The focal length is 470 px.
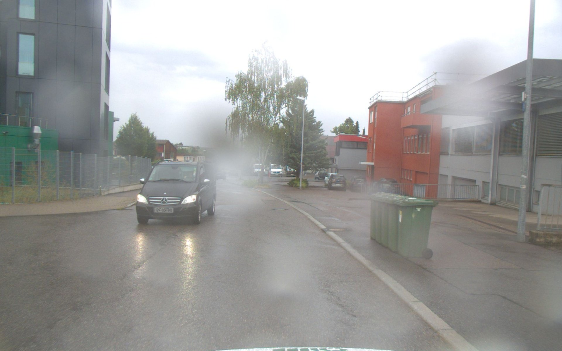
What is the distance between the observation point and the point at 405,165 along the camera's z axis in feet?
167

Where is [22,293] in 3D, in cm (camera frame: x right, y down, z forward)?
(-338, 148, 606)

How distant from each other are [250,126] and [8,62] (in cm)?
2111

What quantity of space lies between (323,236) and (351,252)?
2.23 metres

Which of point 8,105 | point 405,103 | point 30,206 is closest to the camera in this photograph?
point 30,206

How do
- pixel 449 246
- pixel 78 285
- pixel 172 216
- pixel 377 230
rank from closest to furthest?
pixel 78 285
pixel 449 246
pixel 377 230
pixel 172 216

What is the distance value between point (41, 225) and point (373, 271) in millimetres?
10397

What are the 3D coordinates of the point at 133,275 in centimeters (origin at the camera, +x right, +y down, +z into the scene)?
(-229, 148, 714)

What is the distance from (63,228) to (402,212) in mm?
9072

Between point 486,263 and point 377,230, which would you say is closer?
point 486,263

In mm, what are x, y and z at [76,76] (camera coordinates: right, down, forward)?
(-16030, -7067, 36260)

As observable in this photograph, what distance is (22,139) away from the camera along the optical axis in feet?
103

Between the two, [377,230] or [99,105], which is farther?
[99,105]

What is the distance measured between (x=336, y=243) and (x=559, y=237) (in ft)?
17.6

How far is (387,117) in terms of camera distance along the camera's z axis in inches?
2076

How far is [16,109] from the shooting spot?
35.3 metres

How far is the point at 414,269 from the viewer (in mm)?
7669

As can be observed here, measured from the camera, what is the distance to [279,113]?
4705 centimetres

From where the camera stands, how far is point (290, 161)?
51.1 metres

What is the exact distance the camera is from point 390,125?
52.7m

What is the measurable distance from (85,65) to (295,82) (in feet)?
65.2

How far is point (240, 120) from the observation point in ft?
157

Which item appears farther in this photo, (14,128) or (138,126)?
(138,126)
